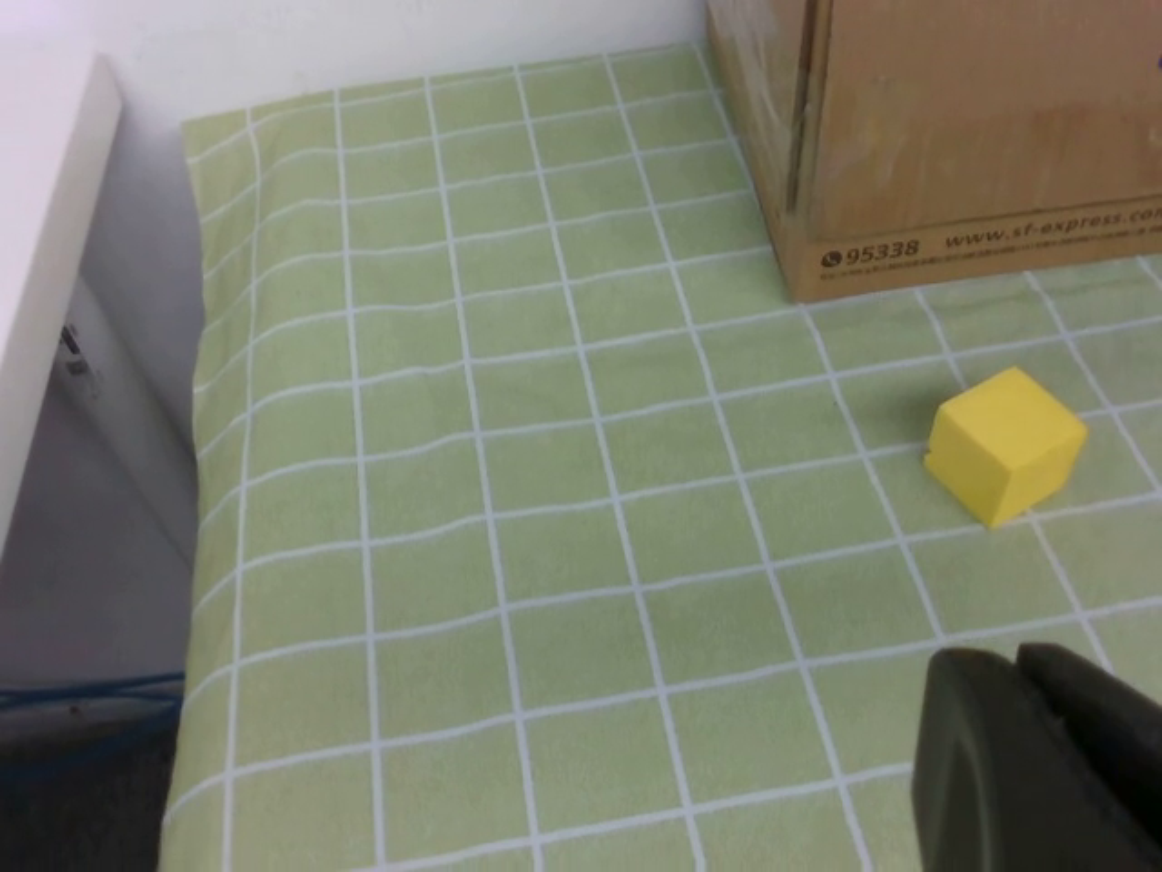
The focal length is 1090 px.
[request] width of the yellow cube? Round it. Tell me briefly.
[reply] That'd be about 2 in.
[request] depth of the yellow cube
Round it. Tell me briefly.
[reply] I'd say 15 in.
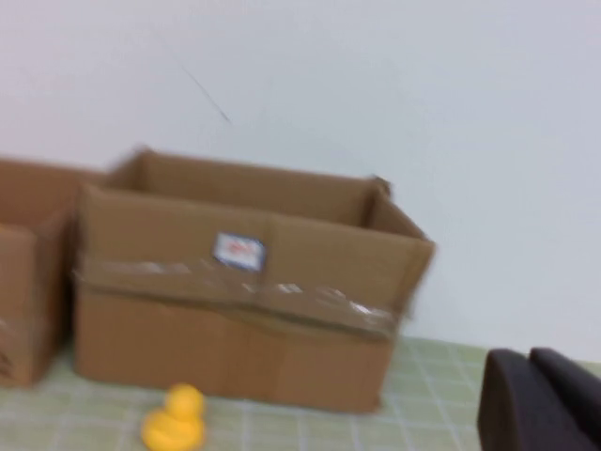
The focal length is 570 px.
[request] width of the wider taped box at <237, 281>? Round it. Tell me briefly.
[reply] That'd be about 11 in.
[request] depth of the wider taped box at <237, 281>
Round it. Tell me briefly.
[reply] I'd say 18 in.
